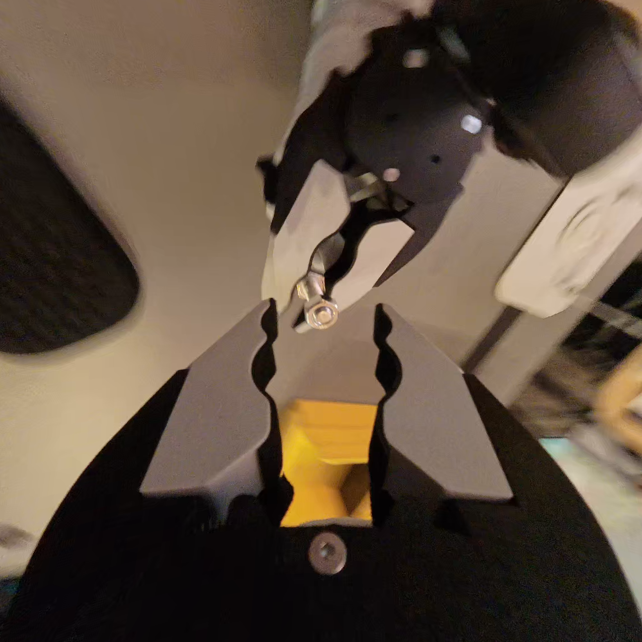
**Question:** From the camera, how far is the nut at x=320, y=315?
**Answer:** ~16.1 cm

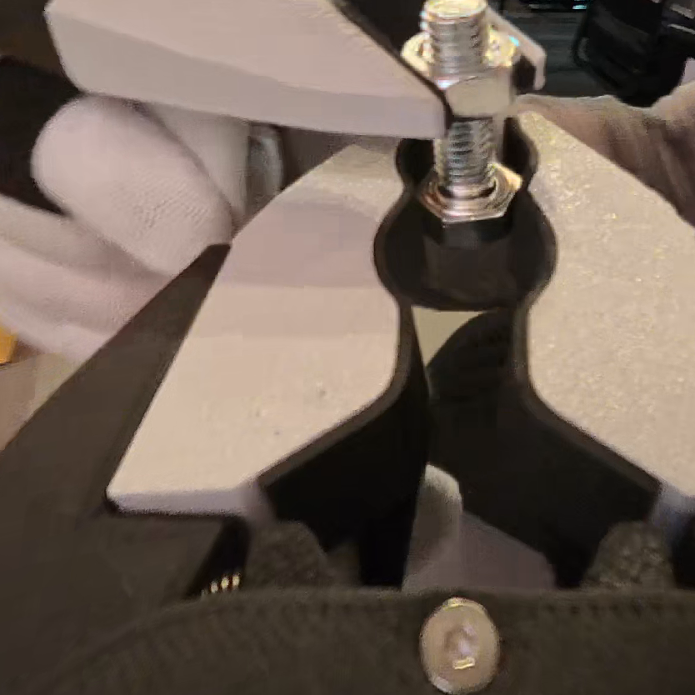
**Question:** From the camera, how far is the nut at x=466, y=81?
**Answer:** ~8.6 cm

